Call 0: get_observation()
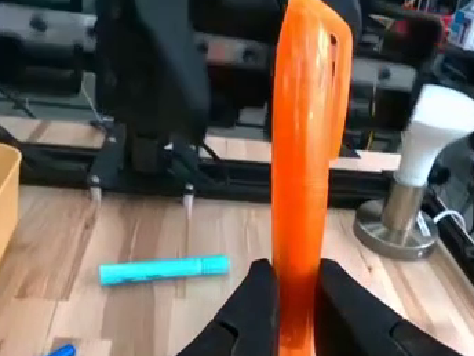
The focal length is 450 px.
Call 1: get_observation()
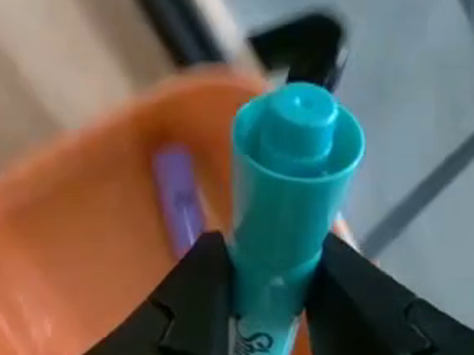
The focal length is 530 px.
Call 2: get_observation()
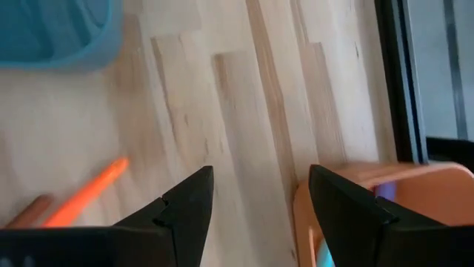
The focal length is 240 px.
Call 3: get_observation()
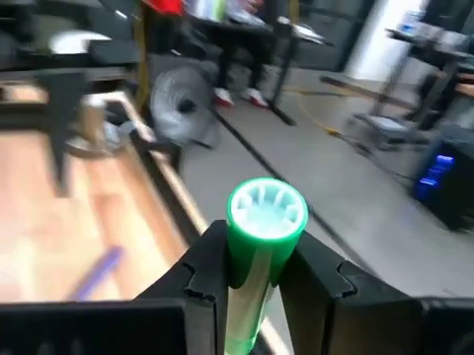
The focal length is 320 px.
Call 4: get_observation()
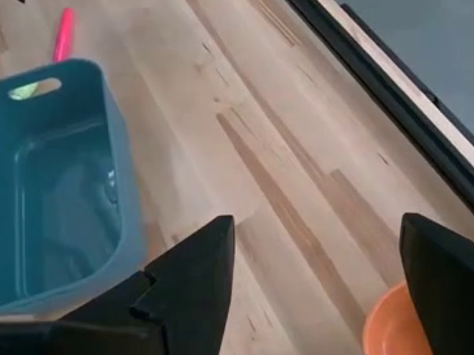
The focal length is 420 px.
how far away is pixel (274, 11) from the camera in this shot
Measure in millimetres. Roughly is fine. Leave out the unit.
476
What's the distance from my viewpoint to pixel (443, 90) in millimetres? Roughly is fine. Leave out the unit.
1332
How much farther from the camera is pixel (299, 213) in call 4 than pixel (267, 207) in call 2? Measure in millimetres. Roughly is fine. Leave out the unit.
133
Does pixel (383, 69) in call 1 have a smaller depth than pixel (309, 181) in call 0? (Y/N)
N
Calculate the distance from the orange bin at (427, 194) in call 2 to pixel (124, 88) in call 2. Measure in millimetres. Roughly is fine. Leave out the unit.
294
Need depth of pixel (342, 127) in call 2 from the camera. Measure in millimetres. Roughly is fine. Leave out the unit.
254
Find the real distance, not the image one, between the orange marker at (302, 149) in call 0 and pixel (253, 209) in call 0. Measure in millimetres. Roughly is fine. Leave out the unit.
464
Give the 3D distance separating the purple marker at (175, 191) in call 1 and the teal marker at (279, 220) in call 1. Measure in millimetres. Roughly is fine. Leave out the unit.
172
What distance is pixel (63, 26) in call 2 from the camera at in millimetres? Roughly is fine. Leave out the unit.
185
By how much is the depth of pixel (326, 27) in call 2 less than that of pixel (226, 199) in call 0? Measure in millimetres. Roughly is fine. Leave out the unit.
320
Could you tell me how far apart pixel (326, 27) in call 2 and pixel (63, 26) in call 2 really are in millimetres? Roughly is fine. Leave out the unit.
233
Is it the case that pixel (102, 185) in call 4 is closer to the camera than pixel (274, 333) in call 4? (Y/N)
N
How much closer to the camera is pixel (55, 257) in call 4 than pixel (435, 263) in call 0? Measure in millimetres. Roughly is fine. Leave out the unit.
93
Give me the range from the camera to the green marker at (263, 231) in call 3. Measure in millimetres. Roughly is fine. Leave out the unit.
76
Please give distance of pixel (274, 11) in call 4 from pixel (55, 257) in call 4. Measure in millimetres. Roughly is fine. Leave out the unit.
342
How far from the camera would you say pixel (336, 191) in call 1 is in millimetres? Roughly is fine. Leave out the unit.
75
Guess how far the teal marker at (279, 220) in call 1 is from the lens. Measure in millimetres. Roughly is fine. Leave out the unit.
77
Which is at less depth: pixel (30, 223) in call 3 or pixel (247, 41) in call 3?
pixel (30, 223) in call 3
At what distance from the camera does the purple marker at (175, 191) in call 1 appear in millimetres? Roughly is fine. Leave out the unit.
245
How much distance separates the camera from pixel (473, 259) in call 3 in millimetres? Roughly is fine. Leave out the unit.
2165
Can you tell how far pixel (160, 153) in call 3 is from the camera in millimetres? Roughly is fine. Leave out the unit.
554
